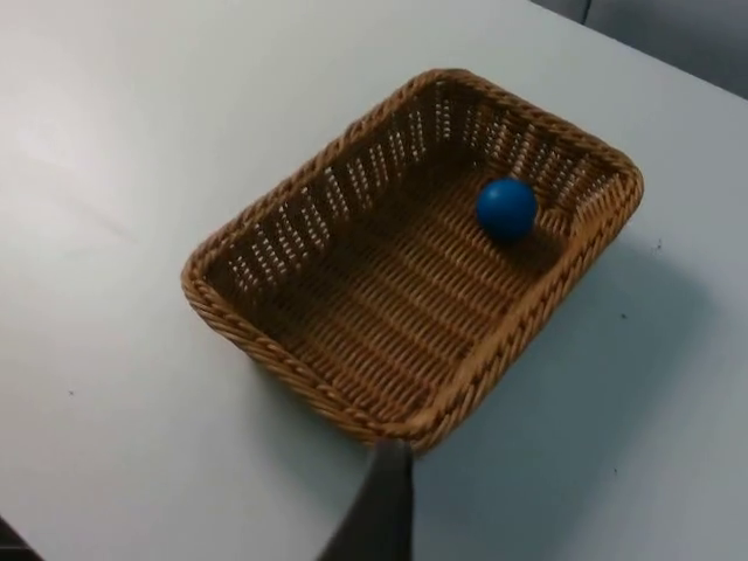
I'm wondering whether the basket is less wide than 85 mm.
Answer:
No
width of the blue ball (mm)?
Answer:
43 mm
